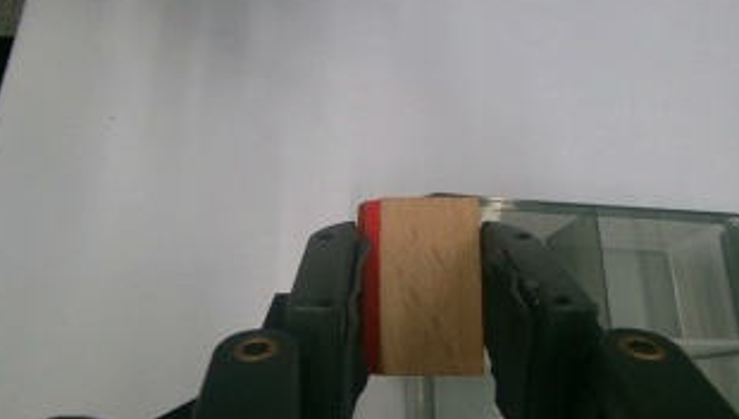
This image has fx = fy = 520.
The image puts the spot at pixel x=456, y=417 at a depth of 0.194 m.
Along the camera's viewing axis, the spot at pixel x=344, y=124 is 0.228 m out.
distance from the spot at pixel x=389, y=405 to the spot at pixel x=344, y=124 is roughly 0.118 m
The spot at pixel x=389, y=405 lies at roughly 0.190 m from the camera.
From where the picture was taken, the spot at pixel x=632, y=277 is about 0.225 m away.
Going straight from the spot at pixel x=456, y=417 to the spot at pixel x=632, y=277 covers 0.101 m.
